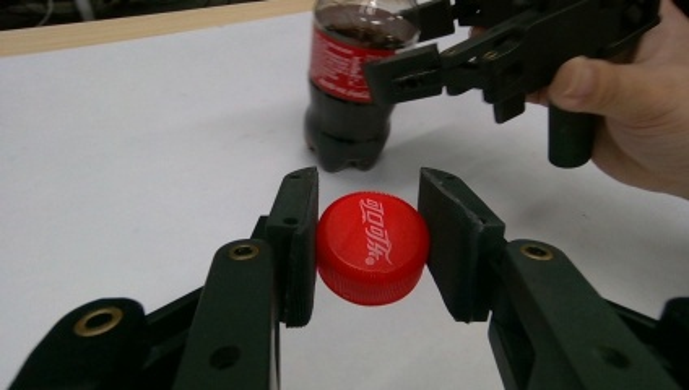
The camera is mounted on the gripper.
> Which lies at the greater depth: the bottle at (x=350, y=90) or the red screw cap at (x=371, y=247)?
(A) the red screw cap
(B) the bottle
B
> What is the direct line distance between the bottle at (x=350, y=90) and pixel (x=179, y=281)?
(A) 10.3 inches
(B) 5.6 inches
B
> Need the closer of pixel (x=150, y=257) and pixel (x=54, y=121) to the camera.
(A) pixel (x=54, y=121)
(B) pixel (x=150, y=257)
B
> Need to know the nearer one: pixel (x=582, y=293) or pixel (x=121, y=260).
(A) pixel (x=121, y=260)
(B) pixel (x=582, y=293)
B
> Depth to pixel (x=670, y=114), please.
(A) 6.2 inches
(B) 2.9 inches
A
> From the camera, how far is pixel (x=179, y=281)?
(A) 4.5 inches
(B) 7.4 inches
B
